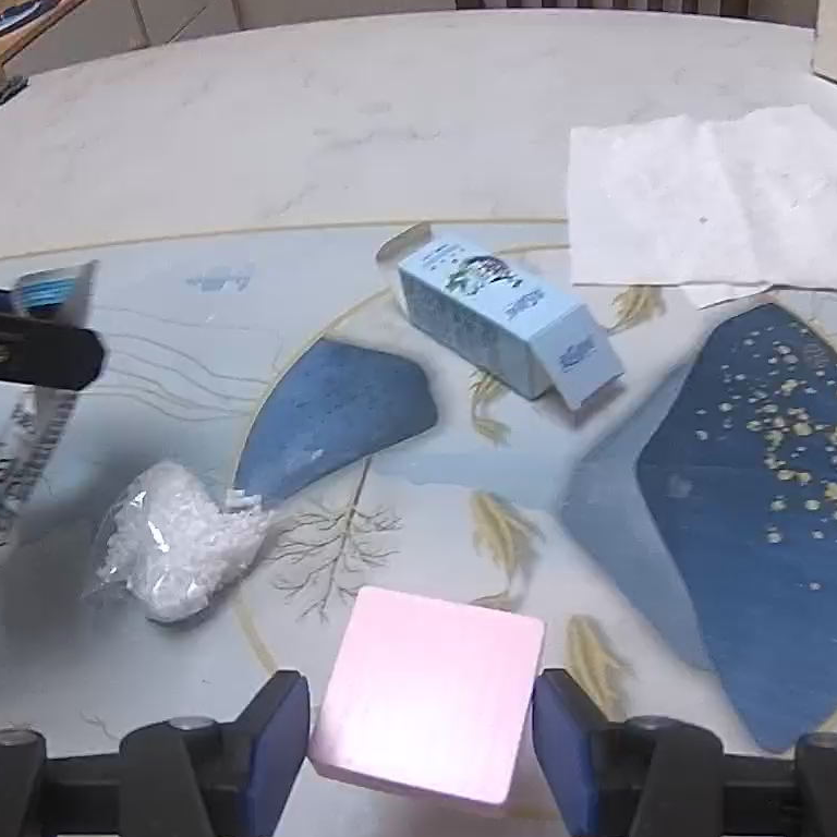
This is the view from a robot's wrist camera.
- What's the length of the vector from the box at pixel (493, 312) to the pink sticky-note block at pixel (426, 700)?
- 17.0 cm
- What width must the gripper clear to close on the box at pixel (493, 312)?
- 4.1 cm
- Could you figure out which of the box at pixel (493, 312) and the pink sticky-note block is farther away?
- the box
